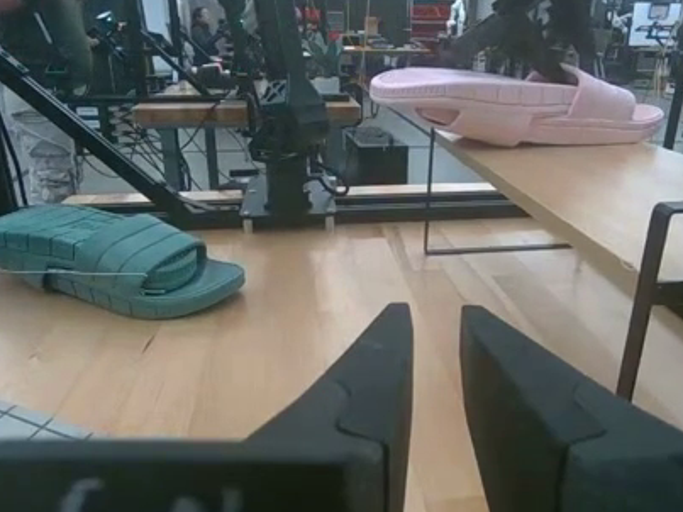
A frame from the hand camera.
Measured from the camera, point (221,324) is 20 inches away.
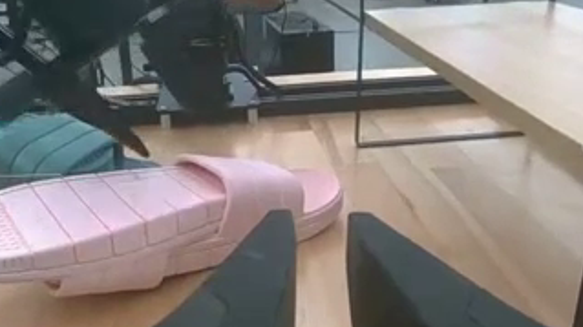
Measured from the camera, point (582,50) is 17 inches away.
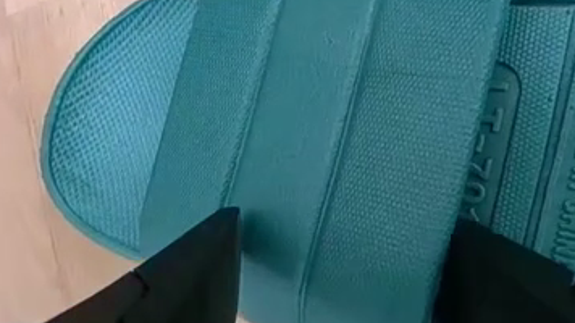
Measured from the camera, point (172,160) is 5 inches away.
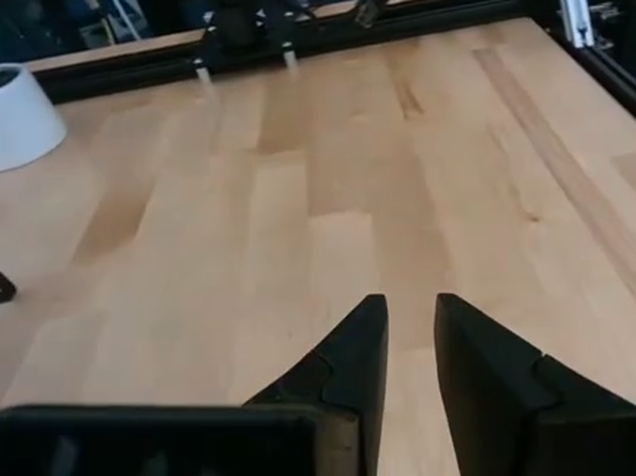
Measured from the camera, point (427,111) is 18 inches away.
